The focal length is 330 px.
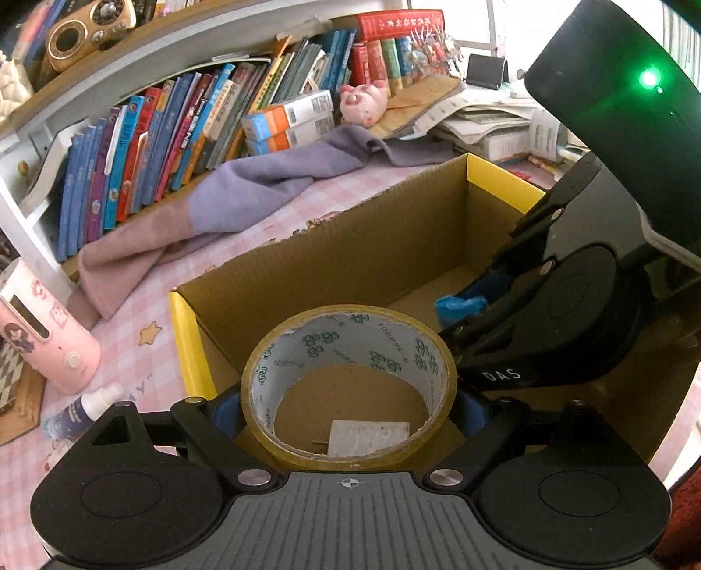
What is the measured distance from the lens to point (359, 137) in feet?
1.543

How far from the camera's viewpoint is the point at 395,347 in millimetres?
155

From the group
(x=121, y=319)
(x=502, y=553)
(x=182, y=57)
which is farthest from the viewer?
(x=182, y=57)

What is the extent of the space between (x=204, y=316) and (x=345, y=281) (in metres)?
0.105

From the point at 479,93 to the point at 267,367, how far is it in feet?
1.760

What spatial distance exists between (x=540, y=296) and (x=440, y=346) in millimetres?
48

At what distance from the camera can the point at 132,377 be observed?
0.292 m

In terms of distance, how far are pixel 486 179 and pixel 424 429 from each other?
19.5 centimetres

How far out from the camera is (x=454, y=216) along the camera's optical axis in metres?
0.259

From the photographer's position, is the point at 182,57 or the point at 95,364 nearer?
the point at 95,364

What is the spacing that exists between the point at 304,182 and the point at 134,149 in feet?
0.980

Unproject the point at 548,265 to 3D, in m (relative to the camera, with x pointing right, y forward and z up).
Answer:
(0.076, 0.111, 0.014)

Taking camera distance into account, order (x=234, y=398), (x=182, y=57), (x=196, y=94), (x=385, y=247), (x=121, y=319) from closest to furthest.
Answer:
(x=234, y=398) < (x=385, y=247) < (x=121, y=319) < (x=196, y=94) < (x=182, y=57)

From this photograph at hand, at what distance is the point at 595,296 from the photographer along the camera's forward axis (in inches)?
2.77

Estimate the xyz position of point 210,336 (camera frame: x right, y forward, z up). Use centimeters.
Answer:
(-9.7, 20.9, -2.3)

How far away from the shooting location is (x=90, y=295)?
0.343 m

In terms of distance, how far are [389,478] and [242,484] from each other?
0.031 metres

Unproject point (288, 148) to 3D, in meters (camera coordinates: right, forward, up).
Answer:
(-0.105, 0.489, 0.253)

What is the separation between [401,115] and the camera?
476mm

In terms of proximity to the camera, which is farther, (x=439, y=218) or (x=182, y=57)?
(x=182, y=57)

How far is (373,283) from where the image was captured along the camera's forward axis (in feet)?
0.852

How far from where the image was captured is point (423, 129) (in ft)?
1.450
